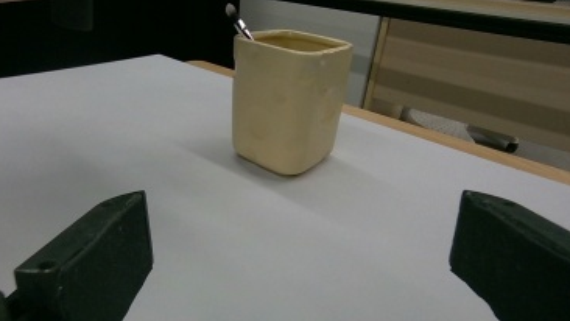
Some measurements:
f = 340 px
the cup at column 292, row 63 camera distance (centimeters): 24.7
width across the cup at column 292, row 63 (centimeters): 9.5
